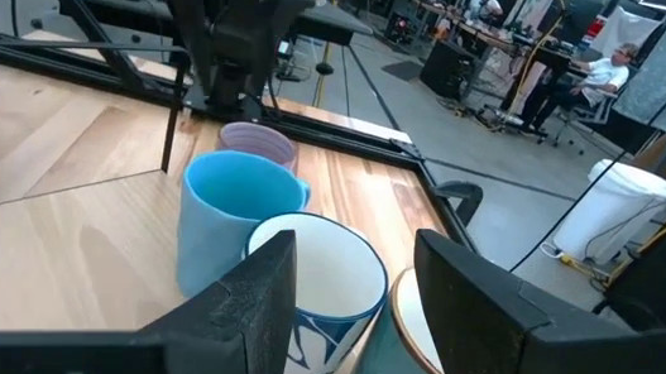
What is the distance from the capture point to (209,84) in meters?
0.301

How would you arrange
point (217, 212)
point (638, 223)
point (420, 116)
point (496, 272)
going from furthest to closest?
point (420, 116) > point (638, 223) > point (217, 212) > point (496, 272)

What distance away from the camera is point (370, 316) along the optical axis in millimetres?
223

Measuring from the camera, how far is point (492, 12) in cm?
478.9

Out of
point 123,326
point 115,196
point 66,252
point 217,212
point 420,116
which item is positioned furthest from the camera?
point 420,116

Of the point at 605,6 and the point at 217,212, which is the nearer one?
the point at 217,212

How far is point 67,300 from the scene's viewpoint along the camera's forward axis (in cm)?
28.5

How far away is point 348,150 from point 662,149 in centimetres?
409.3

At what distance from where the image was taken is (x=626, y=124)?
469.2 cm

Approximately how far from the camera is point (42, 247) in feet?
1.019

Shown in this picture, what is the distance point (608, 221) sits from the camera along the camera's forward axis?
96.79 inches

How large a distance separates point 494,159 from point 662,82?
2.404m

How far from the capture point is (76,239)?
32.8 centimetres

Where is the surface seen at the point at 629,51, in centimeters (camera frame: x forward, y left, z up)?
(462.8, -335.8, 153.9)

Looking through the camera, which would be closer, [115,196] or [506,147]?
[115,196]

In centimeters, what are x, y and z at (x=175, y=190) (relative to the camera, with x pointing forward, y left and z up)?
(42.0, 16.5, -0.3)

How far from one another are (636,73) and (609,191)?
10.371 feet

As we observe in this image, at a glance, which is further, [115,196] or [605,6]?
[605,6]

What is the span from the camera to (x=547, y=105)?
15.004 feet

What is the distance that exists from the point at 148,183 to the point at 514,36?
15.617 ft

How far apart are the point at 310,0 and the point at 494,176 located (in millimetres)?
3295

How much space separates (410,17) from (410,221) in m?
5.269

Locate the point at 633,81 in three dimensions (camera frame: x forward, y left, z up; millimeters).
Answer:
(4639, -3400, 1196)
